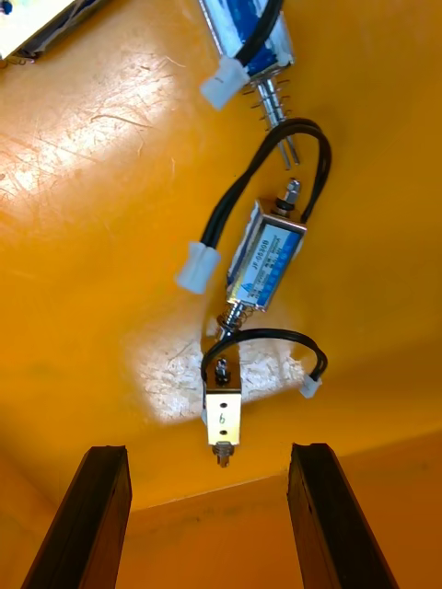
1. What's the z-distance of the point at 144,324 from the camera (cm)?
13.4 cm
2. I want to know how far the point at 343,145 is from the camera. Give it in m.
0.103 m
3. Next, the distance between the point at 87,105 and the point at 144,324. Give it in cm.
7.3 cm
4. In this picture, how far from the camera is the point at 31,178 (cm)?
10.9 cm
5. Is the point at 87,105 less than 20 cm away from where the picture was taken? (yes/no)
yes
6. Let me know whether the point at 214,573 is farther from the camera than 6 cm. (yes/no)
yes
